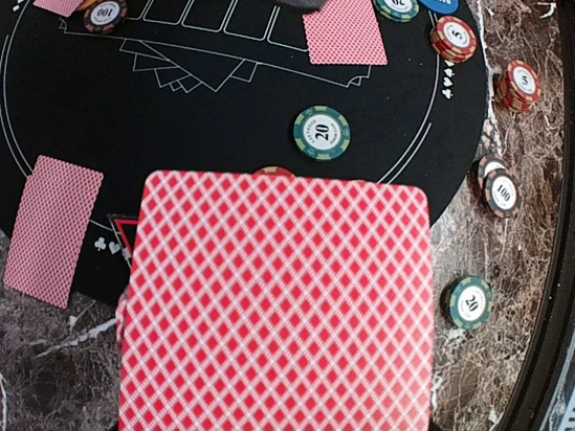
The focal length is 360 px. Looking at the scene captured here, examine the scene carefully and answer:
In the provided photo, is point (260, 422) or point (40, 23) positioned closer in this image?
point (260, 422)

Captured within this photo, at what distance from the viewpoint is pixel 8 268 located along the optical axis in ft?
0.703

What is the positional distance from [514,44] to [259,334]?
0.380 metres

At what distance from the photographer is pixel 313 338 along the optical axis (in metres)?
0.065

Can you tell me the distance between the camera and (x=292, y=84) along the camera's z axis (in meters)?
0.253

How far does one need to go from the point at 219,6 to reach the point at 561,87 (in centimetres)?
34.8

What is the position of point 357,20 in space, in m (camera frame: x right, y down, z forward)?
(0.060, -0.162, 0.267)

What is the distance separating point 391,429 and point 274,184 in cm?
5.6

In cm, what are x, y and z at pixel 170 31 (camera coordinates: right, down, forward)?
(-9.1, -14.7, 25.0)

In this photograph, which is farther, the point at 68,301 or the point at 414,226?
the point at 68,301

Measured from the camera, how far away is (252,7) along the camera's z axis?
10.22 inches

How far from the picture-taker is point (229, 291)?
67mm

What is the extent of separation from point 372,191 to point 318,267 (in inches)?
0.80

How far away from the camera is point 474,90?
27.0 centimetres

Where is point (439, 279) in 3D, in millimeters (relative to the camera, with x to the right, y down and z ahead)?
(113, 47, 248)

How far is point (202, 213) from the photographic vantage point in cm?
7.1

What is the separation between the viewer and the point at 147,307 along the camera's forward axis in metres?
0.064

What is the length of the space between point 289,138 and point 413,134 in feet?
0.311

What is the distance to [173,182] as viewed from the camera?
73 millimetres

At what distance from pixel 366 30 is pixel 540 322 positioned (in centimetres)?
29.1

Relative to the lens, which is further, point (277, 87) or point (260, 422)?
point (277, 87)

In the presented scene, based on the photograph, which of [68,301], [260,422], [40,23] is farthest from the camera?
[40,23]

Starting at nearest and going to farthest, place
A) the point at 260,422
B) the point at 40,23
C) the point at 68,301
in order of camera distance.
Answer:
1. the point at 260,422
2. the point at 68,301
3. the point at 40,23
